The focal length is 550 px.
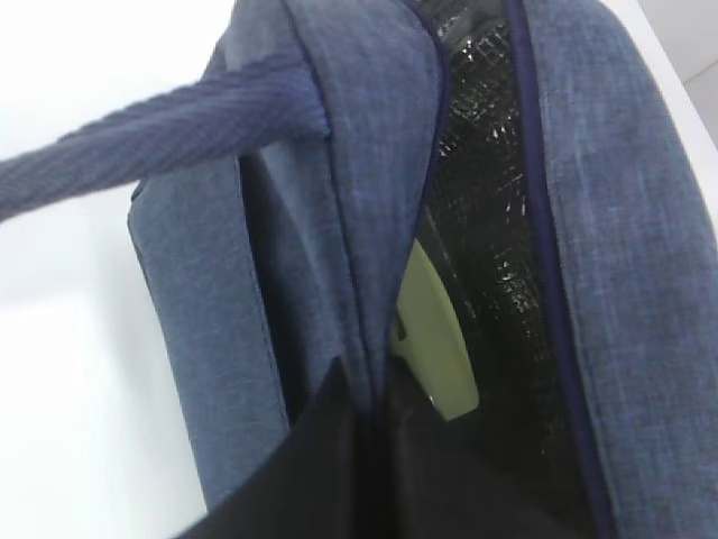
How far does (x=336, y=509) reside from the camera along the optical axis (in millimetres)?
66

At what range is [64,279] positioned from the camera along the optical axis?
23.1 cm

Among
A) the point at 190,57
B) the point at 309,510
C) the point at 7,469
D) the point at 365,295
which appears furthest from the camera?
the point at 190,57

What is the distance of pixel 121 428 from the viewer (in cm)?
22.2

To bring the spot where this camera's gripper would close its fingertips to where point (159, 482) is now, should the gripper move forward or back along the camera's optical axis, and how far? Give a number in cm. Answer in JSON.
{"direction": "forward", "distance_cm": 10.1}

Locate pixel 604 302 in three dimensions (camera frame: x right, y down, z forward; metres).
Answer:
(0.045, 0.010, 0.103)

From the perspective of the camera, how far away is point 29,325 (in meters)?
0.220

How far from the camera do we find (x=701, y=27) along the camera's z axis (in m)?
0.640

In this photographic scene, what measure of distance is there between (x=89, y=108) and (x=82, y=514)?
17.5 centimetres

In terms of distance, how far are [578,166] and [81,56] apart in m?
0.250

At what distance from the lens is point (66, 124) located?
253 millimetres

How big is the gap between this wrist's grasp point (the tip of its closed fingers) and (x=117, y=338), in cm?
15.3

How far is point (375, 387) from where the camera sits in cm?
9.5

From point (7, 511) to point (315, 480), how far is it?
0.598 feet

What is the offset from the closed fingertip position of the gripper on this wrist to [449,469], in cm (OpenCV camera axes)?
(1.0, -0.2, -4.5)

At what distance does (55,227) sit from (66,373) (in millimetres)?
62

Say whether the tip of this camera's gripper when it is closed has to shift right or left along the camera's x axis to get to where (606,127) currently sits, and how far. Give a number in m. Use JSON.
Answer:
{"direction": "right", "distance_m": 0.045}

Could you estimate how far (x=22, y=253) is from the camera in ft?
0.745

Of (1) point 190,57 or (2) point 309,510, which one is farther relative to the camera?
(1) point 190,57

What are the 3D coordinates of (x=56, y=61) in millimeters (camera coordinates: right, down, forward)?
(-141, -89, 260)

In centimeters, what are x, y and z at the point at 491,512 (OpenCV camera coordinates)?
(1.6, 3.1, 6.5)

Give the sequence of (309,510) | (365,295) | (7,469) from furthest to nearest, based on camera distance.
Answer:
(7,469)
(365,295)
(309,510)

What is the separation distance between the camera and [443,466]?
77 millimetres

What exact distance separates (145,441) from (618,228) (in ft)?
0.650

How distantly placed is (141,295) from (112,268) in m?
0.017

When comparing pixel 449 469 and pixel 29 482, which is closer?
pixel 449 469

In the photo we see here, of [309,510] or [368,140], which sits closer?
[309,510]
